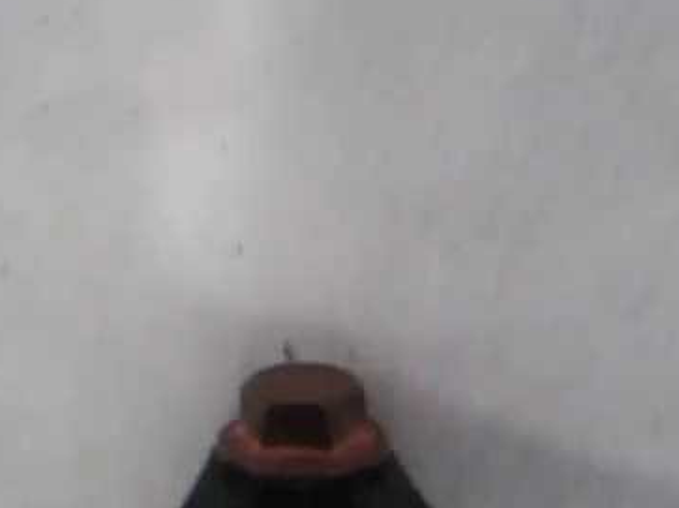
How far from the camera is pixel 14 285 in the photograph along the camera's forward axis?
0.14 meters

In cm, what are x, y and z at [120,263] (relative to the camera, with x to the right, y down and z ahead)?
(-3.4, 0.1, 14.3)

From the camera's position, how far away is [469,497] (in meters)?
0.14

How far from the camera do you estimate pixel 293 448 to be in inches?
4.15

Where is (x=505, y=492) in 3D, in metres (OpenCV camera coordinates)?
(0.024, 0.035, 0.139)

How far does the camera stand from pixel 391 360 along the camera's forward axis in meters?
0.14

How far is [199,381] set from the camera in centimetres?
14.3

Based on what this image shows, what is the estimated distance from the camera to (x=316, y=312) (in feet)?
0.46

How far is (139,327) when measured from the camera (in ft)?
0.47

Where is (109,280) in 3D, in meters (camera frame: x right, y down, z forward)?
(-0.036, 0.004, 0.143)

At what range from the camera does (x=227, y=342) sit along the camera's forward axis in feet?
0.46

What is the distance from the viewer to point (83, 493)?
0.473 ft
